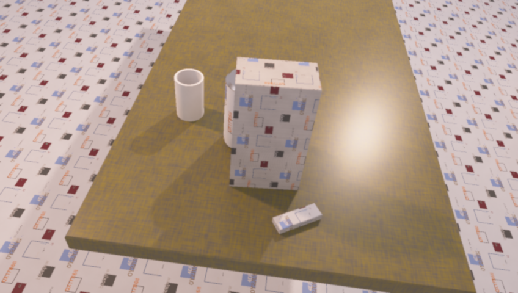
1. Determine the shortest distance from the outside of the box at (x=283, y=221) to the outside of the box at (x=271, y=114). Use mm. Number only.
35
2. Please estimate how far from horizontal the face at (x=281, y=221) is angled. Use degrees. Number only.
0
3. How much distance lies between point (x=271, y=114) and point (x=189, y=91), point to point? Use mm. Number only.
199
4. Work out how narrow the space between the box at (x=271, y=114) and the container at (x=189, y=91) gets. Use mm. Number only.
105
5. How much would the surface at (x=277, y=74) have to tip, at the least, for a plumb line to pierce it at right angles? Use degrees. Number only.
0
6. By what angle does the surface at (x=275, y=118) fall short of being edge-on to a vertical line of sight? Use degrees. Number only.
0
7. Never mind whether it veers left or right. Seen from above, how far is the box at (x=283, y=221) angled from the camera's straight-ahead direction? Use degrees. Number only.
60
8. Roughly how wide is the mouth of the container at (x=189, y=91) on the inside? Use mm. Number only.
41
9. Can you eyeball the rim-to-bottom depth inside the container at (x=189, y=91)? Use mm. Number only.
70
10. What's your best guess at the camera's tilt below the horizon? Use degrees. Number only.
44
